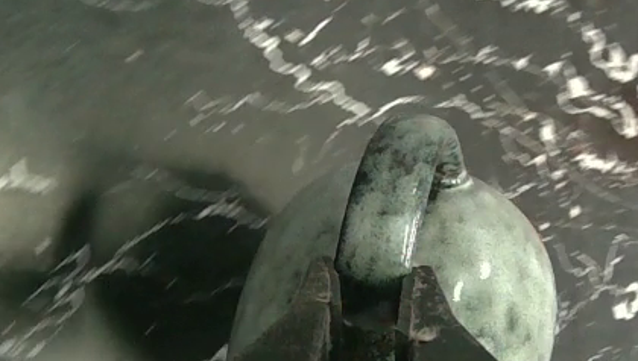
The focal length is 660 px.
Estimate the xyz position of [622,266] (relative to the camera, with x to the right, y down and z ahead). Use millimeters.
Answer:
(212, 60, 434)

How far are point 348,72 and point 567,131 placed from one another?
0.587 ft

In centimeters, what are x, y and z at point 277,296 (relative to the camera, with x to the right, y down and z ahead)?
(-1.0, 2.8, 16.3)

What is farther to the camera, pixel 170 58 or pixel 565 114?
pixel 565 114

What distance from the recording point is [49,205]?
0.700ft

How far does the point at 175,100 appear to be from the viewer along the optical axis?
0.240 metres

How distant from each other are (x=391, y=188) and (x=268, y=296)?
4.9 centimetres

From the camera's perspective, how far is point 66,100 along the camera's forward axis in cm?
21.8

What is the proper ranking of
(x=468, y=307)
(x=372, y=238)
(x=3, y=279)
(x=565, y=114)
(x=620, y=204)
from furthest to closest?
(x=620, y=204) > (x=565, y=114) > (x=3, y=279) > (x=468, y=307) > (x=372, y=238)

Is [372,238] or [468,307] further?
[468,307]

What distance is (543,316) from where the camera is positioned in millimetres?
176

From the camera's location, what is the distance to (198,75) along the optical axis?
0.245 meters

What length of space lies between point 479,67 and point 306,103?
0.118 m

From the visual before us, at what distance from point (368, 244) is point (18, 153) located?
126 millimetres

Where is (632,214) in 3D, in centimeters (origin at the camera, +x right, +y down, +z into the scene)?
(22.5, 2.4, 44.6)

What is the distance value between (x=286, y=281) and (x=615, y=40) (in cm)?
37.3

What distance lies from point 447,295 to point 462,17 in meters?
0.216

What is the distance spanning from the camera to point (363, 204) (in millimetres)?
136

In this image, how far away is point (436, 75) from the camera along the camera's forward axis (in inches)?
12.75

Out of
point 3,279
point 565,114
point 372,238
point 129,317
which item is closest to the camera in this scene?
point 372,238

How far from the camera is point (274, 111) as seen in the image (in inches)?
10.41

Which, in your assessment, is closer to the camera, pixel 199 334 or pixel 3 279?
pixel 3 279

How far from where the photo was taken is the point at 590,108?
0.415m
